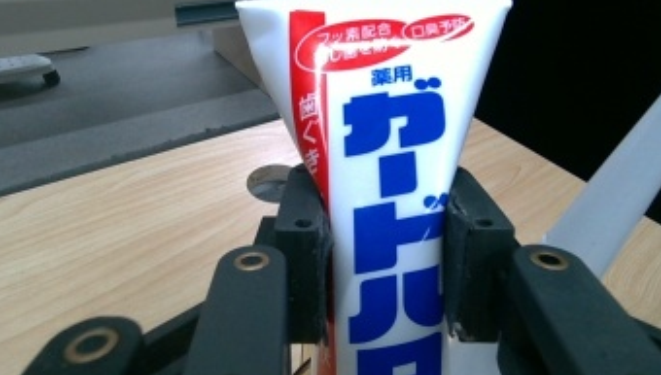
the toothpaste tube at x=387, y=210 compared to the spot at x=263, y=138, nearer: the toothpaste tube at x=387, y=210
